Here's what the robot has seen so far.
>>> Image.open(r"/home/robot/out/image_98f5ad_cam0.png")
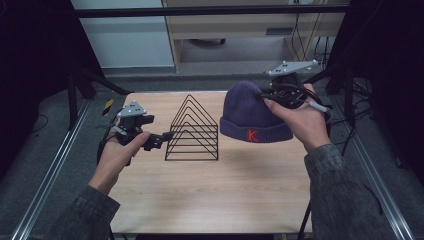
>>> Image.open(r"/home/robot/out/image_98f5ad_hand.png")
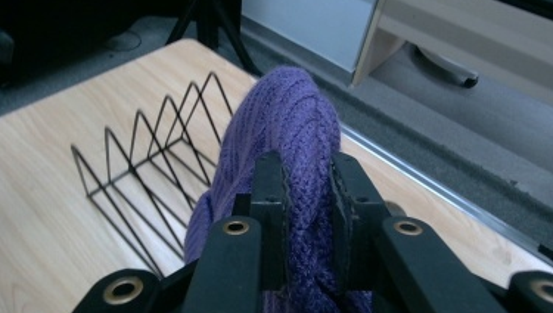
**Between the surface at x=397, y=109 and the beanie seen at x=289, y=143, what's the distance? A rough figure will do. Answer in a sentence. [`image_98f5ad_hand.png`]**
The Euclidean distance from the surface at x=397, y=109 to the beanie seen at x=289, y=143 measures 1512 mm.

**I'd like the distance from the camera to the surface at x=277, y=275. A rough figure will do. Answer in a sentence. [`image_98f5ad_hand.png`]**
The picture puts the surface at x=277, y=275 at a depth of 79 mm.

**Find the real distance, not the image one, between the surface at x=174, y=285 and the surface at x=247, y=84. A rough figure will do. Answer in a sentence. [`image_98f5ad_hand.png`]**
Measured point to point, the surface at x=174, y=285 and the surface at x=247, y=84 are 572 mm apart.

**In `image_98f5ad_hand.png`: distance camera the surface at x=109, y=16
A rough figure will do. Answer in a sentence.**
The camera is separated from the surface at x=109, y=16 by 1486 mm.

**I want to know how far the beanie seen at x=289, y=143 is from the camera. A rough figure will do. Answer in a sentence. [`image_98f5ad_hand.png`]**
The distance between the lens and the beanie seen at x=289, y=143 is 105 mm.

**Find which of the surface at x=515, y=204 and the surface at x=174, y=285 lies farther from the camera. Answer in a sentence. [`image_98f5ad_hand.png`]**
Between the surface at x=515, y=204 and the surface at x=174, y=285, the one lying at greater depth is the surface at x=515, y=204.

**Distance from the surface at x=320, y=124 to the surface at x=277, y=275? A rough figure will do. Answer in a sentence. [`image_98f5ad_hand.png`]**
Going straight from the surface at x=277, y=275 to the surface at x=320, y=124 covers 53 mm.

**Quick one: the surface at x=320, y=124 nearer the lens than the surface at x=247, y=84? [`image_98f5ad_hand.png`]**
Yes

